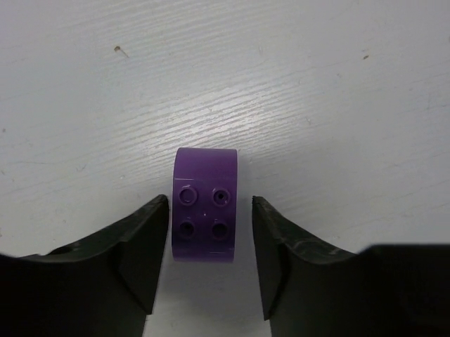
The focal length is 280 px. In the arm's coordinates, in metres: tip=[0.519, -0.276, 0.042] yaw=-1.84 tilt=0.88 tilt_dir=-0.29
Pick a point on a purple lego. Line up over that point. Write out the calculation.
Purple lego: pixel (205, 172)
Going straight down, the gripper lands at: (209, 202)
Error right in the image ≈ -0.002 m
Error up in the image ≈ 0.016 m
Image right, in the arm's axes = (cos(yaw), sin(yaw)) = (cos(-1.84), sin(-1.84)) = (-0.266, -0.964)
Image up, in the arm's axes = (-sin(yaw), cos(yaw)) = (0.964, -0.266)
Move = error right * image right + error up * image up = -0.002 * (-0.266, -0.964) + 0.016 * (0.964, -0.266) = (0.016, -0.002) m
Goal = tip + move = (0.519, -0.276) + (0.016, -0.002) = (0.535, -0.278) m
Distance to move = sqrt(0.016^2 + (-0.002)^2) = 0.016 m
Lined up before the move (within 0.02 m)? 0.016 < 0.02, so yes
